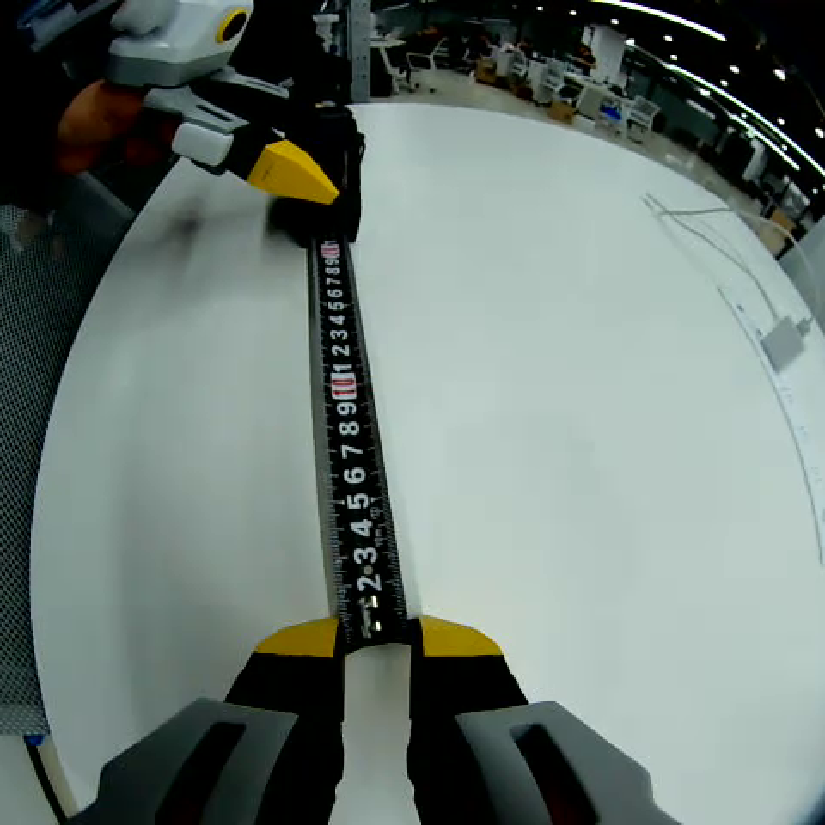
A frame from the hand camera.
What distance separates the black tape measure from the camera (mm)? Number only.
120
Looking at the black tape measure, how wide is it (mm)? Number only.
24
